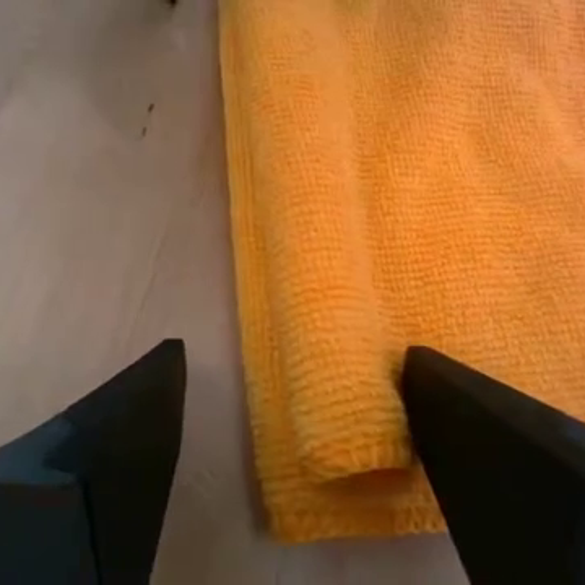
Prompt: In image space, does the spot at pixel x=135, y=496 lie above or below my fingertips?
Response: Below.

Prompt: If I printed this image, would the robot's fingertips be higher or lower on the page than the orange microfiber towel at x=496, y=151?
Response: Lower.

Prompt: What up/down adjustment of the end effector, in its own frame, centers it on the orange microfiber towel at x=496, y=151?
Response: Up 43 mm.

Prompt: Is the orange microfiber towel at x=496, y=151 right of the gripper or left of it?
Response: Right.

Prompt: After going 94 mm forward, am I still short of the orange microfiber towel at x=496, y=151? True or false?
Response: False.

